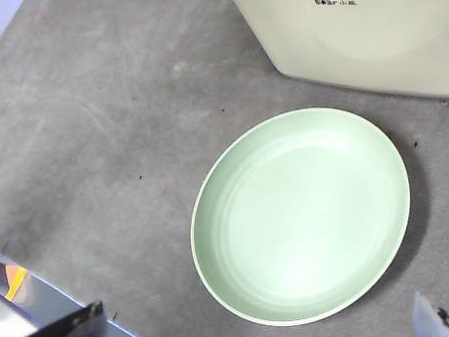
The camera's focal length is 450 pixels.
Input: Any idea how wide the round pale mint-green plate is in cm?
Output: Around 19.5 cm across.
